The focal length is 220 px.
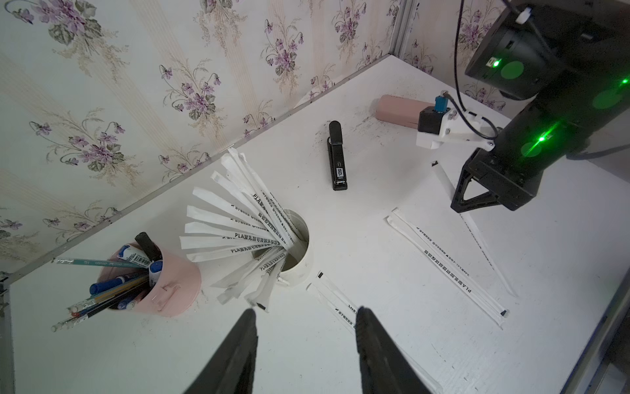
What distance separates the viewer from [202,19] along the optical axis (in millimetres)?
409

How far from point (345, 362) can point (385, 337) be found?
335 millimetres

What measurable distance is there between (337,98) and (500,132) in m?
0.465

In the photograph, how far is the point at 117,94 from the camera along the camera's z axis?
396mm

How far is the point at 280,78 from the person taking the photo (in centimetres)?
58.6

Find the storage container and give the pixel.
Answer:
(304, 269)

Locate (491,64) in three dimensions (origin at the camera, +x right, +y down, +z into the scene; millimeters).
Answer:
(167, -113, 205)

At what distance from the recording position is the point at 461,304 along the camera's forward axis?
37.4 centimetres

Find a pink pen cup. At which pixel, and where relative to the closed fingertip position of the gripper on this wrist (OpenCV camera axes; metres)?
(174, 290), offset (-0.211, 0.089, 0.247)

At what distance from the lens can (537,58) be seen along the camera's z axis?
0.186 m

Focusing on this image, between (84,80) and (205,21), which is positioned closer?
(84,80)

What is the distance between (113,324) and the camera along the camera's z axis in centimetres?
38.9

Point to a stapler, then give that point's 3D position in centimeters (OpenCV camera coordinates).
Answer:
(337, 159), at (5.8, -7.1, 48.5)

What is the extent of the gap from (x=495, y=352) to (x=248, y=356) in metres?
0.447

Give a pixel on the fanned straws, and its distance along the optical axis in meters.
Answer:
[239,224], 0.305 meters

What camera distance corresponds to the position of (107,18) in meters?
0.336

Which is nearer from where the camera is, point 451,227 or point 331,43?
point 451,227

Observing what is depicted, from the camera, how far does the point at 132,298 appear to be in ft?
0.998

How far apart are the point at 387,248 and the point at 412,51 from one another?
67.3 centimetres

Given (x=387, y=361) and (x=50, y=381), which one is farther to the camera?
(x=50, y=381)

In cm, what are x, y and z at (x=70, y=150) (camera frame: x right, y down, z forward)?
(-43.8, -7.4, 40.1)
